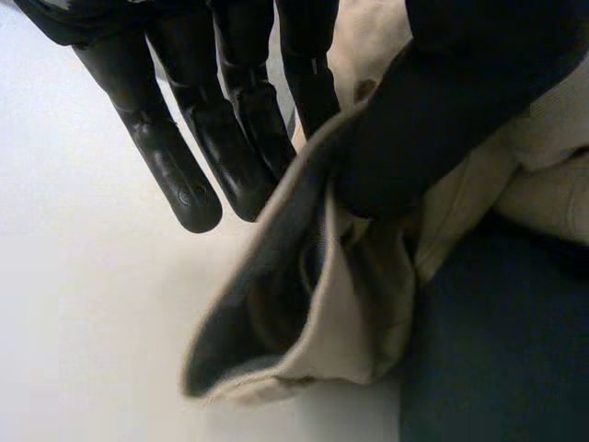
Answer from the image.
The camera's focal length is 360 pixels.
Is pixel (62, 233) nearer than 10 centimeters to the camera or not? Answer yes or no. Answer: No.
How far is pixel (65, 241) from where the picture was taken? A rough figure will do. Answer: 30 centimeters.
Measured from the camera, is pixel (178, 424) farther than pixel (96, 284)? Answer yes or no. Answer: No.
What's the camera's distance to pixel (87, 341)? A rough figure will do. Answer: 27 centimeters.
